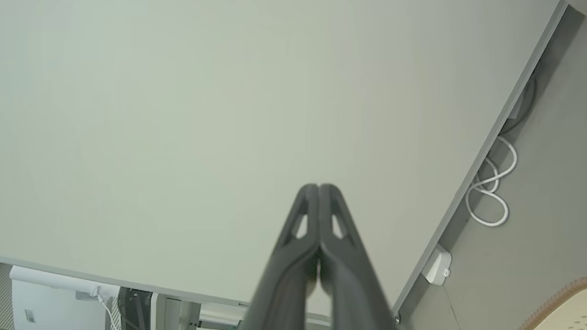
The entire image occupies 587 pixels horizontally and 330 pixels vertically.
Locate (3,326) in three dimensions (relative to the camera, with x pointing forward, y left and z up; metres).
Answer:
(1.755, 1.484, -0.826)

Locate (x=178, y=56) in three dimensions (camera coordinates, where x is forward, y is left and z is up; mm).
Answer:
(644, 210, 198)

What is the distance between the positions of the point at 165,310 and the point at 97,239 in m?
0.385

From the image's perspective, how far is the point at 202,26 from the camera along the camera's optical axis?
0.617m

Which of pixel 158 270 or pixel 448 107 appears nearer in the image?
pixel 448 107

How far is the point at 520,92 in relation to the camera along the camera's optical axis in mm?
643

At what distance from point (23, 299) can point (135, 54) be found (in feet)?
3.125

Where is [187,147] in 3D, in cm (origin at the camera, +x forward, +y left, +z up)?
(73.1, 21.9, 3.6)

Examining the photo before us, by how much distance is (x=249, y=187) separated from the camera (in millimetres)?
772

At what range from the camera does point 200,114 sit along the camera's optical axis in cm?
69.7

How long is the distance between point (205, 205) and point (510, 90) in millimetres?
695

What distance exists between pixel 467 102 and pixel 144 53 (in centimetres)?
62.4

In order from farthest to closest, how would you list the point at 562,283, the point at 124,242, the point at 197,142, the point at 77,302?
the point at 77,302 > the point at 124,242 > the point at 197,142 > the point at 562,283

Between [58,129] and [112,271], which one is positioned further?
[112,271]

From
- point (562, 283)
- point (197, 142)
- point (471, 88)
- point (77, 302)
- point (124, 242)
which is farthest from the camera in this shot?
point (77, 302)

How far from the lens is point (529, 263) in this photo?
59.8 cm

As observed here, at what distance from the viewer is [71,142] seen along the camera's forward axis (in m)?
0.738

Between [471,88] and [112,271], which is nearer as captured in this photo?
[471,88]

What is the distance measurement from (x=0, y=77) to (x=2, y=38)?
0.079m

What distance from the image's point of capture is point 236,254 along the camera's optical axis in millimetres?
867

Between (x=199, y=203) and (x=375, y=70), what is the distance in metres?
0.482

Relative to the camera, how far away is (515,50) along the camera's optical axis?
60.8 cm

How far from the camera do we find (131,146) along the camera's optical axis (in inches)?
28.93
